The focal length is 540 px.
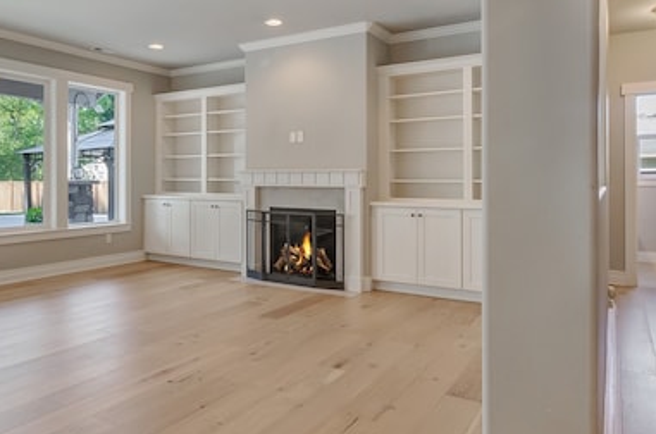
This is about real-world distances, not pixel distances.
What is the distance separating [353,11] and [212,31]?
1539 millimetres

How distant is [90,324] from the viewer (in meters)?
3.87

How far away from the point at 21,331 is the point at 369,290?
3219mm

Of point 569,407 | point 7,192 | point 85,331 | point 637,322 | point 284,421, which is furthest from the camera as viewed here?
point 7,192

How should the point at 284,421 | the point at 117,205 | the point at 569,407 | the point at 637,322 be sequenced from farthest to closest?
the point at 117,205, the point at 637,322, the point at 284,421, the point at 569,407

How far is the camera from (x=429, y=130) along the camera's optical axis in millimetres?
5874

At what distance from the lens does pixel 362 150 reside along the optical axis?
5.51 meters

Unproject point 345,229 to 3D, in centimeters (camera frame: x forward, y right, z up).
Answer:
(550, 15, -13)

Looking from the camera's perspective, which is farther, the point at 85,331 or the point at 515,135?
the point at 85,331

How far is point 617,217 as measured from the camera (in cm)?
599

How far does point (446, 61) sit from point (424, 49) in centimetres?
51

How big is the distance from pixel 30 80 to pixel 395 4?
407cm

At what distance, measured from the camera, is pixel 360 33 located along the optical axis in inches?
216

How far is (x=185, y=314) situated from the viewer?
4298mm

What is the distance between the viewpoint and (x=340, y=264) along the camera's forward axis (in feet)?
18.2

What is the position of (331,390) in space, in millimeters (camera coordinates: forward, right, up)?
(2783, 8, -893)

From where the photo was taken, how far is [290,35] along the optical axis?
5.81 metres

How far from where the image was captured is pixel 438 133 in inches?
229

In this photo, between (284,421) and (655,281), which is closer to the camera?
(284,421)

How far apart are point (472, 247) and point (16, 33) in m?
5.15

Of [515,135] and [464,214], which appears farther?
[464,214]

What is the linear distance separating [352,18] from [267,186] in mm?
1975

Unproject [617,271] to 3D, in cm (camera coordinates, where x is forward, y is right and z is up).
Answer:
(601, 297, -57)
